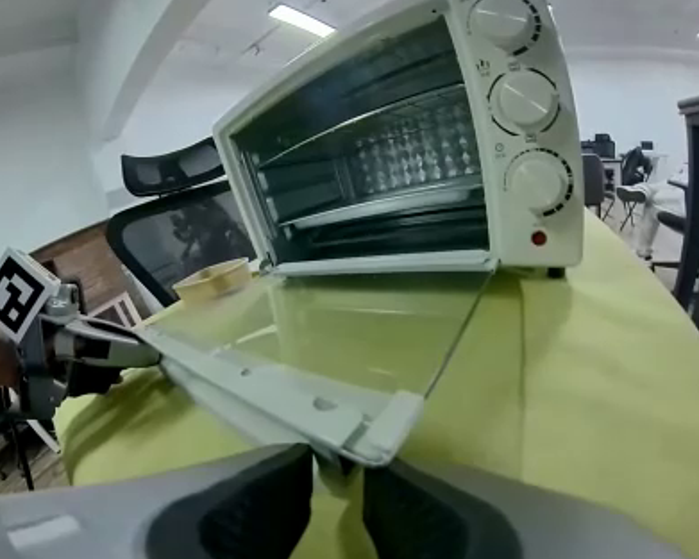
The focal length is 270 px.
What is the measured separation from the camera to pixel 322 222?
0.396m

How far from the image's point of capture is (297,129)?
1.279 ft

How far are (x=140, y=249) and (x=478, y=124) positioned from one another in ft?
2.452

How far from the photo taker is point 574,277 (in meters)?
0.216

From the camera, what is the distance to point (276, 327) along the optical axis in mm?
265

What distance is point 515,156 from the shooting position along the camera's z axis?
0.184 metres

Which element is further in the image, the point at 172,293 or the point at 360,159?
the point at 172,293

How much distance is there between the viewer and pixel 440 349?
0.186 m

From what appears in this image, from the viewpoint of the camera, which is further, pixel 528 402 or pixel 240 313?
pixel 240 313

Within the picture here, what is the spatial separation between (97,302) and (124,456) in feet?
9.697

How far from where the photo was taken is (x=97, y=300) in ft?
6.655

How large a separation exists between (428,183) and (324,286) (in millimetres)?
276

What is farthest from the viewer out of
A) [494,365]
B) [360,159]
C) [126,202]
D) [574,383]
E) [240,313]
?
[126,202]

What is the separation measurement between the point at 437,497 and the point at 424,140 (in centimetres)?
50.1

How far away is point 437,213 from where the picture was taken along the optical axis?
0.999ft

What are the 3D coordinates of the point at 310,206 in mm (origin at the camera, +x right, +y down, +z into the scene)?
(-72, -137, 492)

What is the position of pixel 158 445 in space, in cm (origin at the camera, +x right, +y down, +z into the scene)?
(-14.6, 12.3, 15.3)

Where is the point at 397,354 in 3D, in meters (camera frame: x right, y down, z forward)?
(0.036, 0.055, 0.192)

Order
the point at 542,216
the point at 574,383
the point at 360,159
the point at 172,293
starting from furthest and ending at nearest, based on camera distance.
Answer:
the point at 172,293 > the point at 360,159 > the point at 542,216 > the point at 574,383

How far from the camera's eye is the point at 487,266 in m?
0.236

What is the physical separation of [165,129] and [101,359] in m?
3.340

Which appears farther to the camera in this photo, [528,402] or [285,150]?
[285,150]

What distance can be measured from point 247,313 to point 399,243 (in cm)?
22.0
